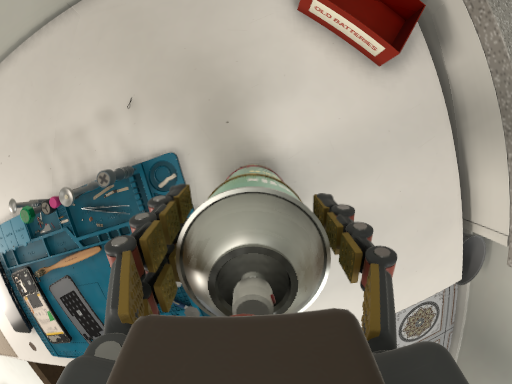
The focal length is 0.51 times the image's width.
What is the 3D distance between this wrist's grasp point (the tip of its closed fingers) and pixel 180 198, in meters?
0.05

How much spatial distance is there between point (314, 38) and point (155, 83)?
207mm

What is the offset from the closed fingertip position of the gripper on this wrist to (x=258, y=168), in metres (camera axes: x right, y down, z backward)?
(0.004, -0.038, -0.056)

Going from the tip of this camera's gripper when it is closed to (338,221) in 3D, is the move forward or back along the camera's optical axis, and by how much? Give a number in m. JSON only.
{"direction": "back", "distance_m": 0.031}

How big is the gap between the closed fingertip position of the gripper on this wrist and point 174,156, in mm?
173

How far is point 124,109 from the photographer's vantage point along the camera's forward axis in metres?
0.29

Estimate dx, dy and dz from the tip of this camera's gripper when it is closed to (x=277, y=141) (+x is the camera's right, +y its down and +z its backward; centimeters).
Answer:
(2.7, -7.7, -13.4)

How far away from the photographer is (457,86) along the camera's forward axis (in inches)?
11.06

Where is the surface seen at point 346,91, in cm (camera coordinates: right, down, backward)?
(11.2, -12.5, -29.2)

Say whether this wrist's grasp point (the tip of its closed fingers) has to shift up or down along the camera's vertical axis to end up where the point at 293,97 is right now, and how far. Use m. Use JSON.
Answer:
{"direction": "up", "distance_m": 0.131}

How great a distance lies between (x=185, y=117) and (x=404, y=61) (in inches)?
11.89

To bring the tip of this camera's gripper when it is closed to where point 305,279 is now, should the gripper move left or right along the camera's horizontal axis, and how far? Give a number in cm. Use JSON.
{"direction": "right", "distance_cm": 2.0}

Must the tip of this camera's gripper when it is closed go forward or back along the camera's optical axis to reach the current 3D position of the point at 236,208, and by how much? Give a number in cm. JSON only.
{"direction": "back", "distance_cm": 7.3}

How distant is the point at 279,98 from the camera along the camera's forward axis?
0.965ft

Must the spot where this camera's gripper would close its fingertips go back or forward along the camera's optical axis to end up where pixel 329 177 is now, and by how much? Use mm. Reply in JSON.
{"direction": "forward", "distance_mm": 141}

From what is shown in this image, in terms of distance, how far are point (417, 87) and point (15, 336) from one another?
3.100ft

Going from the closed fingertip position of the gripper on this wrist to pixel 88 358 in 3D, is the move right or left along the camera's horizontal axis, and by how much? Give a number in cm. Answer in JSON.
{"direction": "left", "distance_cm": 3.7}

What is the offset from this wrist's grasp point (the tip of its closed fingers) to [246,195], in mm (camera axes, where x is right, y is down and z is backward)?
(-2, -17, 67)

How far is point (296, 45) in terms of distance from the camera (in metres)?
0.28

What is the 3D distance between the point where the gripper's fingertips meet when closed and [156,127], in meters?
0.20
